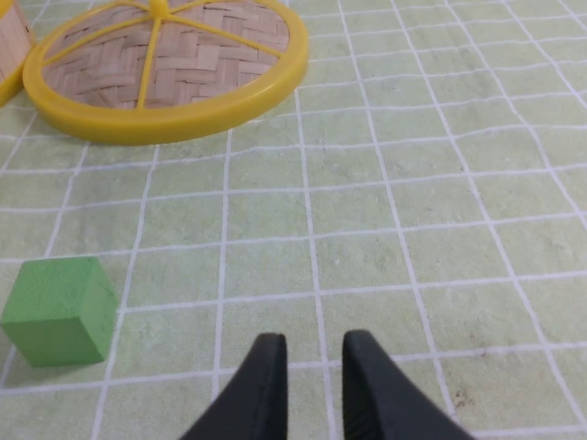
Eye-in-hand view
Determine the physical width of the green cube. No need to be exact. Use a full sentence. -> To grasp the green cube, the gripper must open about 5 cm.
